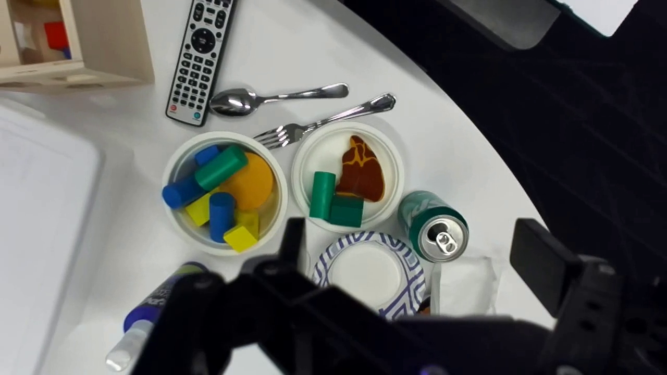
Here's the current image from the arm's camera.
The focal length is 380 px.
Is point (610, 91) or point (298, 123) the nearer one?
point (298, 123)
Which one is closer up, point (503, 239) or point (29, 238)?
point (29, 238)
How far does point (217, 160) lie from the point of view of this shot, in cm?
45.8
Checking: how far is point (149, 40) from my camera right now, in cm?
48.7
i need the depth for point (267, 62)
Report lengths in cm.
48.8
